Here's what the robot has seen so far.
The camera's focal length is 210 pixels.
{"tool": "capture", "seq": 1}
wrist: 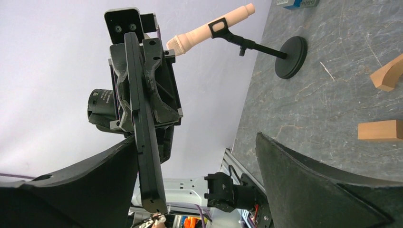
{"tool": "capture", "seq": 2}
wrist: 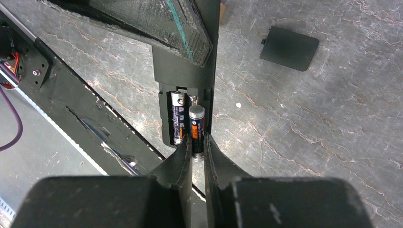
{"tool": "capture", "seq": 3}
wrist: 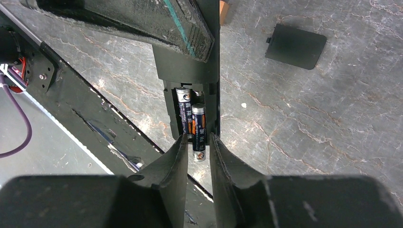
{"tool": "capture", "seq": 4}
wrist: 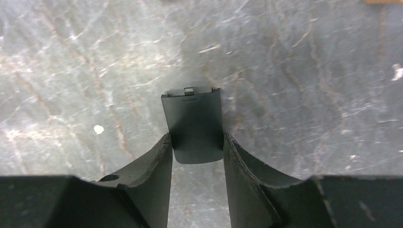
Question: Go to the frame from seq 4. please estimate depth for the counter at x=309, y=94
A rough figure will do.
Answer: 13 cm

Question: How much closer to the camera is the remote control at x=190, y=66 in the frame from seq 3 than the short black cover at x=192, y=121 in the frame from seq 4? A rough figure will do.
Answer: 2 cm

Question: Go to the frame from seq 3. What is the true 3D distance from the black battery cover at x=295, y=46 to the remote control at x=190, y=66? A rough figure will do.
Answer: 17 cm

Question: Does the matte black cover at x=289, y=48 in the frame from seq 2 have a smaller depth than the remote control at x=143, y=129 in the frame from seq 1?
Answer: No

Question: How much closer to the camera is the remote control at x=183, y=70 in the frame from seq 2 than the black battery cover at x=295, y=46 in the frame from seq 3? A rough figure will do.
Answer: 11 cm

